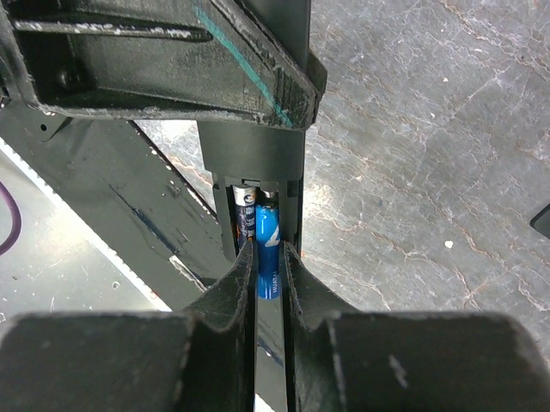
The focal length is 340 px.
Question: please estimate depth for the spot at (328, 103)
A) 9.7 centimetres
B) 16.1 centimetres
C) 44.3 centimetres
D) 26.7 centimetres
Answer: D

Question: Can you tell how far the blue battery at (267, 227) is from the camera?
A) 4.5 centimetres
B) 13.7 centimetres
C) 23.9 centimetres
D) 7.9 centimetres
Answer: B

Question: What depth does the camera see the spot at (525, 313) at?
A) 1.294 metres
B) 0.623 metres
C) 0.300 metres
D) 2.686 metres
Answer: C

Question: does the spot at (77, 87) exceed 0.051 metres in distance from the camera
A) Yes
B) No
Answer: A

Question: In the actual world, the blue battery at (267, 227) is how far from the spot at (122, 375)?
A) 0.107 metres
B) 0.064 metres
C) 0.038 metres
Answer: A

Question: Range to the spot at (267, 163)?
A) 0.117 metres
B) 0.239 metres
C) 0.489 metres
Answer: A

